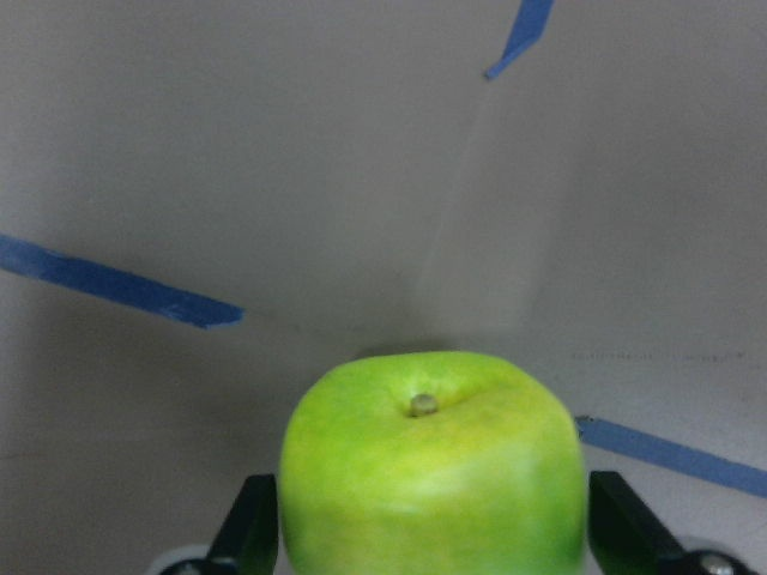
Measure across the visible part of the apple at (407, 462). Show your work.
Actual size ≈ 7.9 cm
Edges: (279, 462), (584, 462)
Size in the image = 584 − 279 = 305 px
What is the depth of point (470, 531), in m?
0.123
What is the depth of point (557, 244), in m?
0.186
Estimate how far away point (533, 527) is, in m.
0.127
